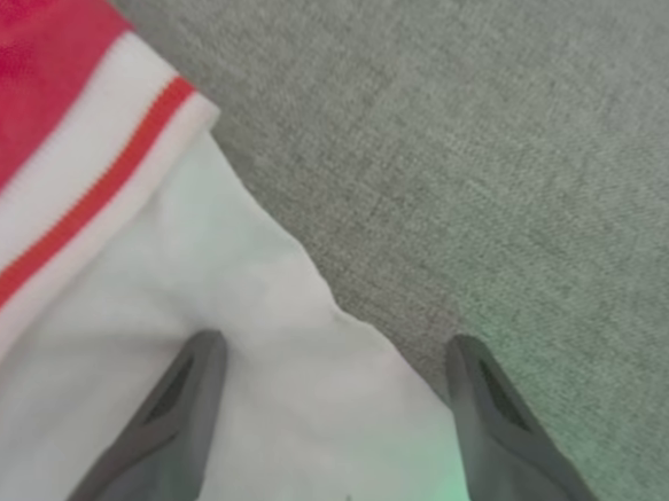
How far is pixel (653,132) from where the picture was taken? Use a full sentence.
The camera depth at pixel (653,132) is 9.9 centimeters.
What's the range from the camera to pixel (622,95)? Use a full sentence.
From where the picture was taken, pixel (622,95) is about 9.9 centimeters away.
Estimate the distance between the camera and pixel (441,49). Use a full sentence.
Relative to the camera, pixel (441,49) sits at a depth of 9.5 centimeters.
What's the depth to pixel (318,93)? Use a full sentence.
From the viewpoint of this photo, pixel (318,93) is 9.3 centimeters away.
What is the distance between the camera and pixel (410,267)? Use a full sentence.
From the lens, pixel (410,267) is about 9.5 centimeters away.
How far does pixel (502,123) lie from the point of view of this shot? Use a full sentence.
Pixel (502,123) is at a depth of 9.5 centimeters.
How far do you reckon pixel (318,93) is from pixel (378,255)? Use a full sentence.
Taking depth into account, pixel (318,93) and pixel (378,255) are 2.8 centimeters apart.
